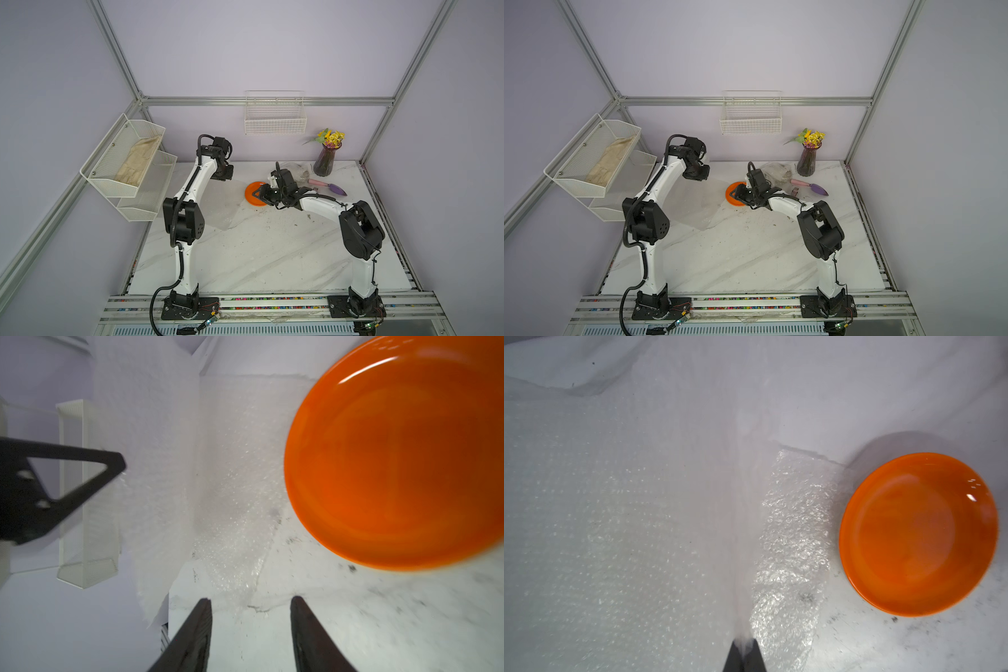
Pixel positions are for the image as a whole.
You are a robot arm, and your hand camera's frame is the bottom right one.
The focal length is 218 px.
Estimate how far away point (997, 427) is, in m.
0.22
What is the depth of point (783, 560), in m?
0.24
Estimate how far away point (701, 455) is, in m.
0.24
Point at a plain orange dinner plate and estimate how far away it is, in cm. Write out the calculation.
Location: (919, 535)
Edges: (854, 493), (983, 576)
Size in the image = sqrt((983 - 854)^2 + (576 - 493)^2) = 153 px
Actual size ≈ 14.7 cm
Depth = focal length * actual size / size in the image = 218 * 14.7 / 153 = 20.9 cm
